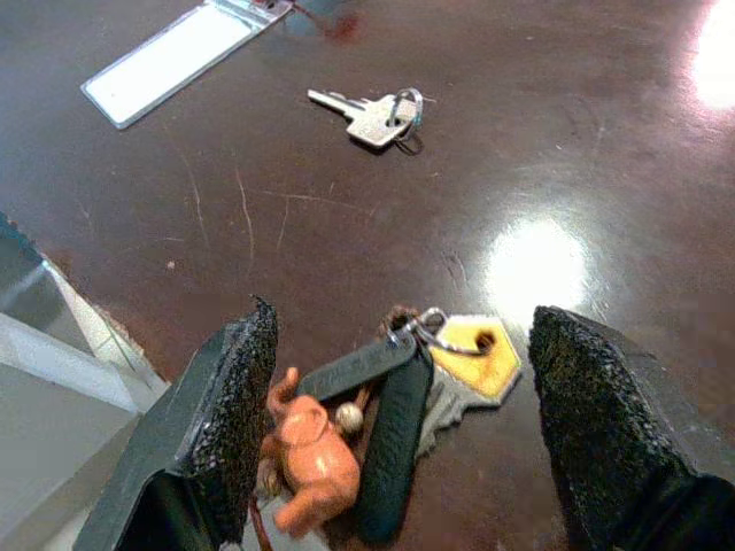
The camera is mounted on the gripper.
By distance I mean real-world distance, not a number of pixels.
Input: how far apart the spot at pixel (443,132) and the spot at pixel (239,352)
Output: 12.3cm.
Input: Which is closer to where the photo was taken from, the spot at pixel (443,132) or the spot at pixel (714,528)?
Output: The spot at pixel (714,528).
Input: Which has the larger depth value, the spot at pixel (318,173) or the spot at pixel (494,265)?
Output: The spot at pixel (318,173).
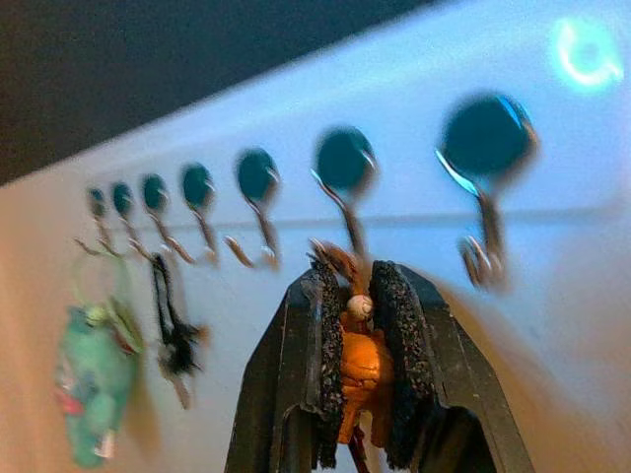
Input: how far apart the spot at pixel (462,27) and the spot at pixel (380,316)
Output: 7.2cm.
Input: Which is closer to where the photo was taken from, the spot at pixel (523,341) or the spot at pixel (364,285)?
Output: The spot at pixel (523,341).
